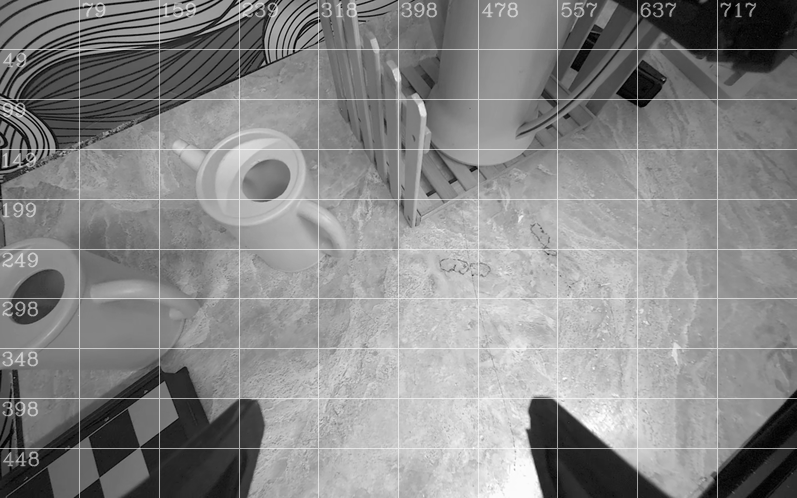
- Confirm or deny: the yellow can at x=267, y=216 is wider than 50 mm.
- Yep
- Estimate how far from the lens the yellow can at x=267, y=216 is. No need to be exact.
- 227 mm
